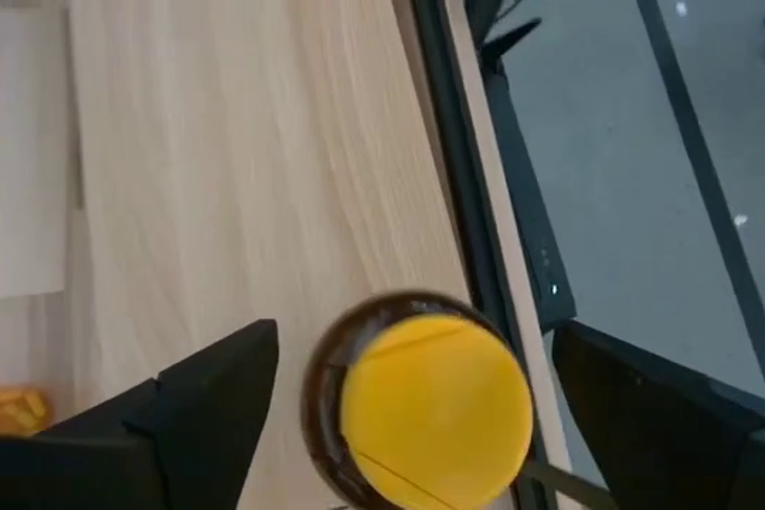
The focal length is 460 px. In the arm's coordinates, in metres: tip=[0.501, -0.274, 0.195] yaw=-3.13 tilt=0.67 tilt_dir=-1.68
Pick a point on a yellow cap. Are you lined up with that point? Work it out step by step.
Yellow cap: at (435, 405)
Spot straight below the gripper: (417, 340)
Offset right in the picture ≈ 0.004 m
Offset up in the picture ≈ -0.016 m
Picture right, in the arm's axes = (cos(yaw), sin(yaw)) = (cos(-3.13), sin(-3.13)) = (-1.000, -0.012)
Picture up, in the arm's axes = (-sin(yaw), cos(yaw)) = (0.012, -1.000)
Move = offset right × picture right + offset up × picture up = 0.004 × (-1.000, -0.012) + (-0.016) × (0.012, -1.000) = (-0.004, 0.016) m
Target = tip + move = (0.501, -0.274) + (-0.004, 0.016) = (0.497, -0.258) m
Length of the move = √((-0.004)² + 0.016²) = 0.016 m
Lined up (within 0.02 m)? 0.016 < 0.02, so yes
